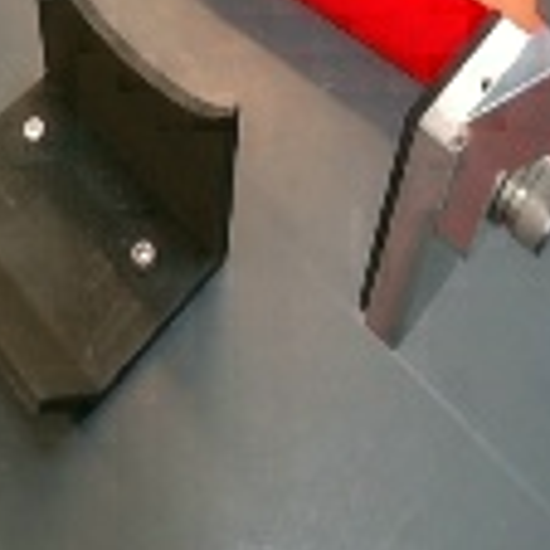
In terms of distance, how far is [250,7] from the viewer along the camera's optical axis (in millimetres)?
416

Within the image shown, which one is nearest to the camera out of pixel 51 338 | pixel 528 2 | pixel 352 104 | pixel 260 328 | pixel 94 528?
pixel 94 528

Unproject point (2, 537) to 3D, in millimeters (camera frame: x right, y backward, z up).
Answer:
(-103, -279, -75)

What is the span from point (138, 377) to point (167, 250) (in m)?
0.046

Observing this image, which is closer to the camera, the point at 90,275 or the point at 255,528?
the point at 255,528

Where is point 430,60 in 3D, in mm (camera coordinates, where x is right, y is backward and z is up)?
(78, -395, 82)

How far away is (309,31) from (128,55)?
0.130 metres

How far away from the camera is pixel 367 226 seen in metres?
0.362

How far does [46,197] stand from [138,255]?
0.050 meters

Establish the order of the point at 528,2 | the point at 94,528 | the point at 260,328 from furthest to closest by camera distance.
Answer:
the point at 528,2
the point at 260,328
the point at 94,528

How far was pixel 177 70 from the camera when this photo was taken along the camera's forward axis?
0.391 metres

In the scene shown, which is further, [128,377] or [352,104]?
[352,104]

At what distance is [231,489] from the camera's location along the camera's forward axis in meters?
0.299

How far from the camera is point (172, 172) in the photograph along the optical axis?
1.071 feet

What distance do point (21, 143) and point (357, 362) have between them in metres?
0.173

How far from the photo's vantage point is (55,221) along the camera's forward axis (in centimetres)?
33.4

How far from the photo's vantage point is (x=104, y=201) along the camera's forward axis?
34.1 cm

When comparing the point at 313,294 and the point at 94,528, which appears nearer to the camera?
the point at 94,528

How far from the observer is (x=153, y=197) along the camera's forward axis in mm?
344

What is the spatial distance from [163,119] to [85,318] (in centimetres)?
7.1

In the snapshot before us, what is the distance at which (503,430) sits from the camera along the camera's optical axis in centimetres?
32.5

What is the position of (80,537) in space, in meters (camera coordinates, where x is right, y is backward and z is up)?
(-0.074, -0.283, -0.075)

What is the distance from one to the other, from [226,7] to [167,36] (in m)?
0.036
